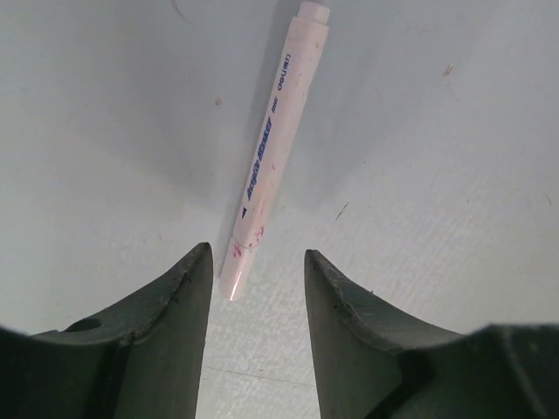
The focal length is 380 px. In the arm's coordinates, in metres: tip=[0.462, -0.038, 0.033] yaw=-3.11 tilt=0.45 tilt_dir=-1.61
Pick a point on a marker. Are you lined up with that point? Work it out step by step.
Marker: pixel (302, 47)
Where the gripper would land: (255, 243)
Offset right in the image ~ 0.016 m
Offset up in the image ~ 0.076 m
Image right, in the arm's axes = (cos(yaw), sin(yaw)) = (cos(-3.11), sin(-3.11)) = (-1.000, -0.032)
Image up, in the arm's axes = (-sin(yaw), cos(yaw)) = (0.032, -1.000)
Move = offset right * image right + offset up * image up = 0.016 * (-1.000, -0.032) + 0.076 * (0.032, -1.000) = (-0.014, -0.077) m
Target = tip + move = (0.462, -0.038) + (-0.014, -0.077) = (0.448, -0.115) m
Distance to move = sqrt((-0.014)**2 + (-0.077)**2) = 0.078 m
Lined up (within 0.02 m)? 0.078 >= 0.02, so no
